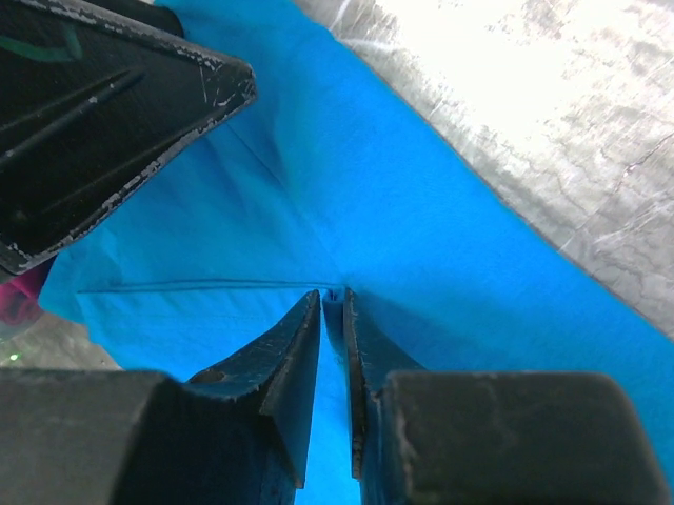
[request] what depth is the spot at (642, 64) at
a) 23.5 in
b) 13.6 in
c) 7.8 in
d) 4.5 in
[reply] d
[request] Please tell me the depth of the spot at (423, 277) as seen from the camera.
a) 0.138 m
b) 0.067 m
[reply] a
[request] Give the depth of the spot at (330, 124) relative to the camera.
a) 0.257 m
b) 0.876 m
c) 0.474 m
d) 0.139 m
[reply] d
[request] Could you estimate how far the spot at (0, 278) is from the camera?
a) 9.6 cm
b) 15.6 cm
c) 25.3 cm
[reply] a
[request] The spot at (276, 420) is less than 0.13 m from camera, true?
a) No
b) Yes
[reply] b
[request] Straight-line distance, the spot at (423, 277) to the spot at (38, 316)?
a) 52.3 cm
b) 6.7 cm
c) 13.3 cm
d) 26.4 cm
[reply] d
